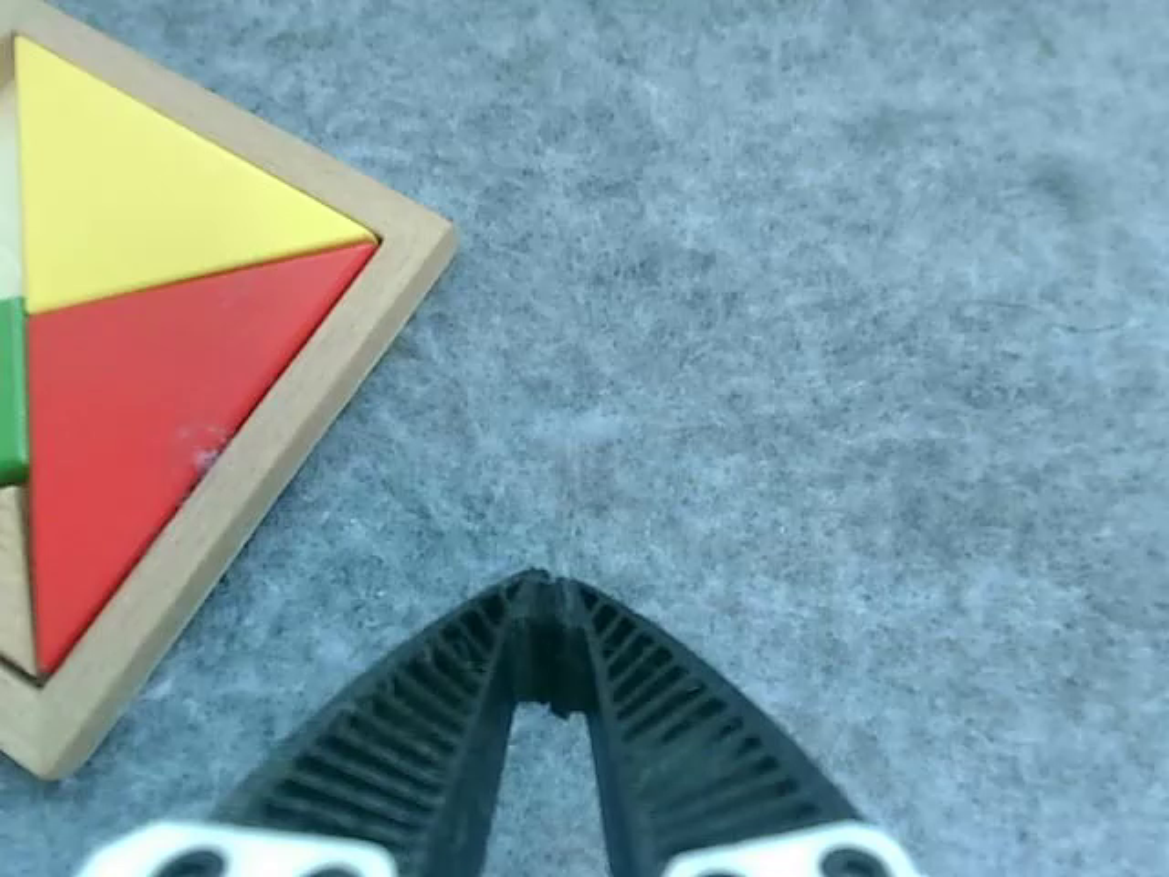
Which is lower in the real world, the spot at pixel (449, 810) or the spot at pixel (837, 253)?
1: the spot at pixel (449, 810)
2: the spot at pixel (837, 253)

2

